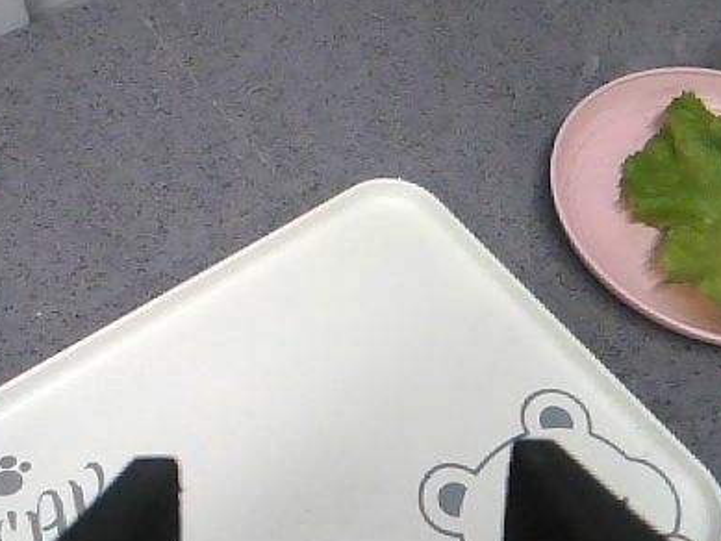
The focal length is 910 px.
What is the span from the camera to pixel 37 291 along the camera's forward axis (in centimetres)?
48.8

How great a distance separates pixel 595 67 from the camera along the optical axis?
2.028 feet

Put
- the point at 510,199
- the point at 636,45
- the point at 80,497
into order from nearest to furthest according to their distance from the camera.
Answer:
the point at 80,497 < the point at 510,199 < the point at 636,45

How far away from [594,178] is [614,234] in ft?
0.129

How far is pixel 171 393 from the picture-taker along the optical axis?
456 millimetres

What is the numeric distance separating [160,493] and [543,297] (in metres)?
0.429

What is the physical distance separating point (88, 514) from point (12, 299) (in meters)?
0.418

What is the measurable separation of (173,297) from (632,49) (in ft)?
1.186

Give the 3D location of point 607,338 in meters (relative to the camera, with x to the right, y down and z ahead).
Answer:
(0.134, 0.037, 0.503)

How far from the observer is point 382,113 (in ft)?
1.903

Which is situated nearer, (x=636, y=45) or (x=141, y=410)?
(x=141, y=410)

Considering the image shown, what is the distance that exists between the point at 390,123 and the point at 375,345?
16.3 centimetres

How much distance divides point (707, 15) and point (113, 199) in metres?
0.431

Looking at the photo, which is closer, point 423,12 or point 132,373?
point 132,373

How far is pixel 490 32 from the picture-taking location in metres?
0.629

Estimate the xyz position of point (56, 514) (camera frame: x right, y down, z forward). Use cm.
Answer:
(-14.0, 11.2, 41.9)

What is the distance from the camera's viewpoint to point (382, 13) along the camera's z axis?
0.633 metres

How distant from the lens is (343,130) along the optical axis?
56.9 centimetres

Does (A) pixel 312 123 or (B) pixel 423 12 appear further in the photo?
(B) pixel 423 12

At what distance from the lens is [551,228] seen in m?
0.540

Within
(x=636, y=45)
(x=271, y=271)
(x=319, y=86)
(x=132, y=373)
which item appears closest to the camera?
(x=132, y=373)

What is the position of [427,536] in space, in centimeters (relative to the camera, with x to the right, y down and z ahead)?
(3.1, 12.5, 42.8)

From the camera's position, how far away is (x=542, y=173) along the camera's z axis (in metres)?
0.562
